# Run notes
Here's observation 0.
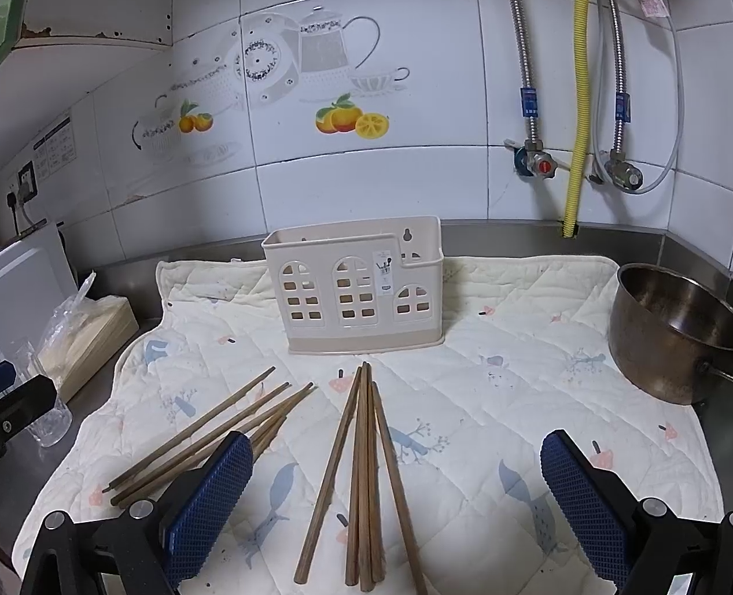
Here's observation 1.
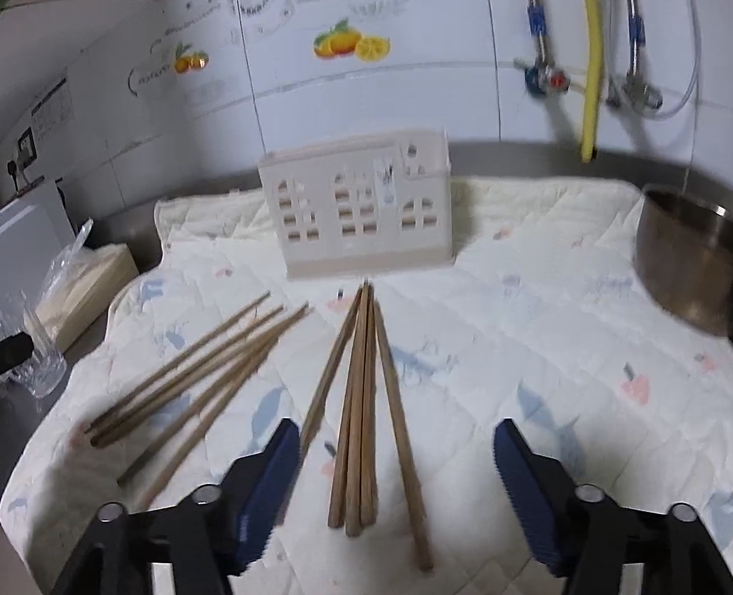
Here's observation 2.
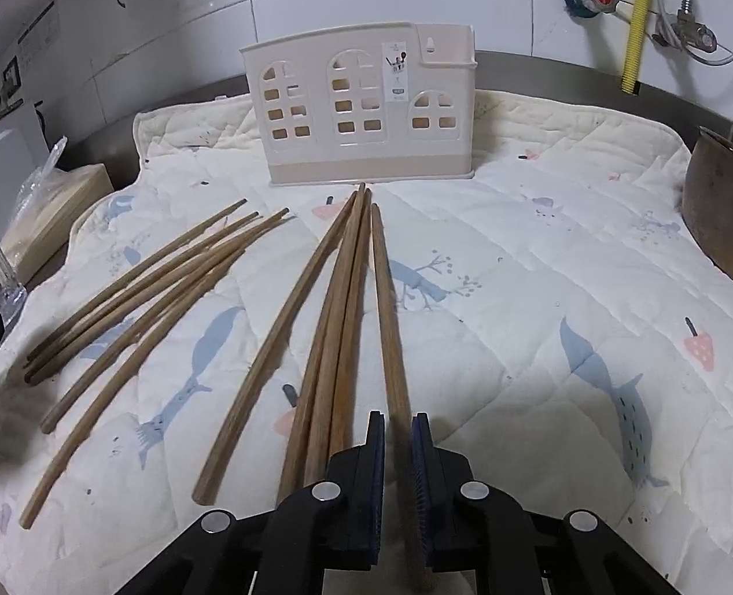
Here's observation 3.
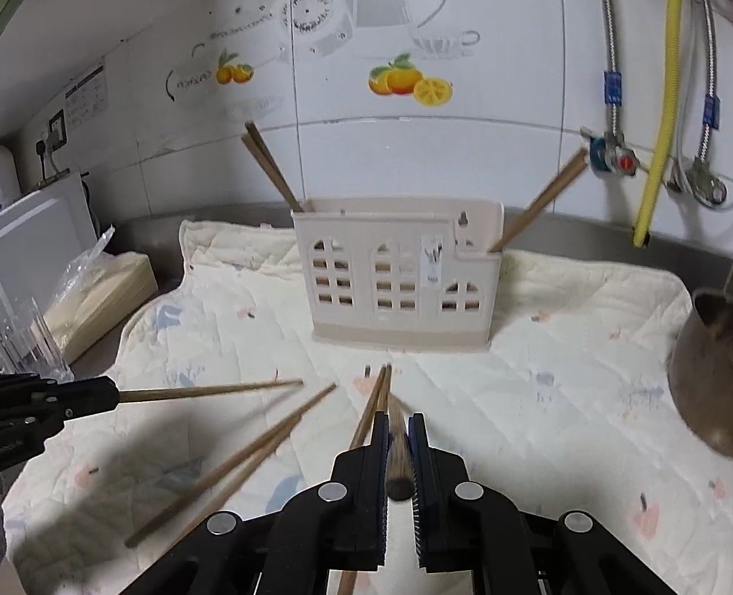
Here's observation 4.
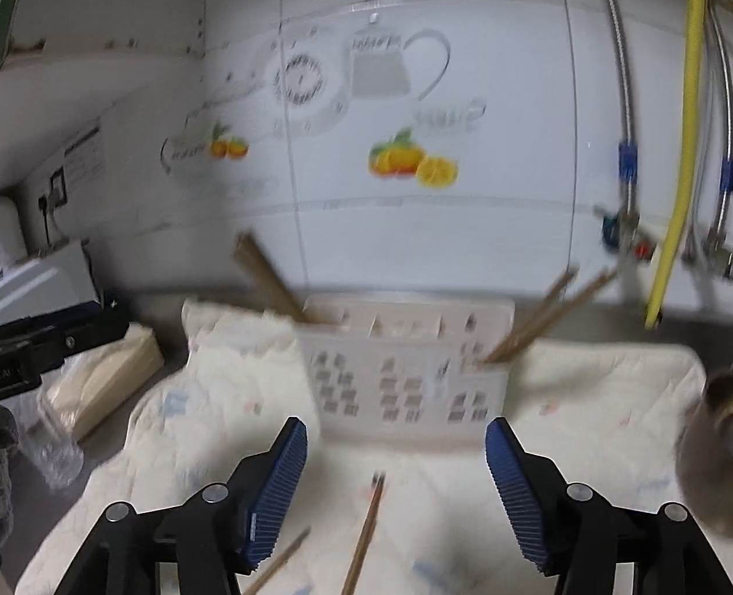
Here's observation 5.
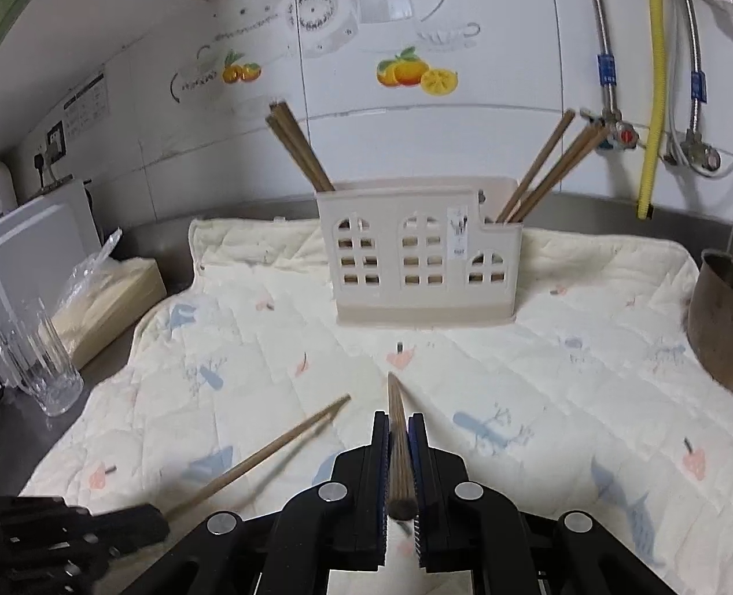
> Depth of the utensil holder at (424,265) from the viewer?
About 0.335 m.
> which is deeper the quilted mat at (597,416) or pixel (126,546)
The quilted mat at (597,416).
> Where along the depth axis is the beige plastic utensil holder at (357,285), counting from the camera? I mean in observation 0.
About 0.384 m.
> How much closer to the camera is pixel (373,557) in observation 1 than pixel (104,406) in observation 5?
0.148 m.
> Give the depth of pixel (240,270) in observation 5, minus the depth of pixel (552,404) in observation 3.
0.233 m.
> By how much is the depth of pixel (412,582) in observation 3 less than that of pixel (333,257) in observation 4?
0.291 m.
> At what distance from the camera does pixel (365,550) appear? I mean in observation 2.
About 0.057 m.
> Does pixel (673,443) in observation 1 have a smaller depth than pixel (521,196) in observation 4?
Yes.
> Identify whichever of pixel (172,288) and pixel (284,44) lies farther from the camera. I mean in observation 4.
Pixel (172,288).
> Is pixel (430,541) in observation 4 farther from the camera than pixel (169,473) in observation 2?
Yes.
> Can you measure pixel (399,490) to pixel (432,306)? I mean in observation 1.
About 0.181 m.
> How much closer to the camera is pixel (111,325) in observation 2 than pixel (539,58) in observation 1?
0.118 m.
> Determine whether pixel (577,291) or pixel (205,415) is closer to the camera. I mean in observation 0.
Pixel (205,415).
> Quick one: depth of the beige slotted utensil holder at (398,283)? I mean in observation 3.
About 0.329 m.
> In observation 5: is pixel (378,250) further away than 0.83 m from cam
No.
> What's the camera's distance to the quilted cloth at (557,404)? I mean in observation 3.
About 0.277 m.
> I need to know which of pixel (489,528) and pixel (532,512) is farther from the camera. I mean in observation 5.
Pixel (532,512).
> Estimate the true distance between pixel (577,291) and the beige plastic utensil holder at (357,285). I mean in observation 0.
About 0.321 m.
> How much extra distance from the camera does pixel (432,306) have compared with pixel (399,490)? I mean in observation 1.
About 0.144 m.
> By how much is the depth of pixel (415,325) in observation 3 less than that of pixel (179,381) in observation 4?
0.111 m.
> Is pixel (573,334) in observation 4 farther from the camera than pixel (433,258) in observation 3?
Yes.
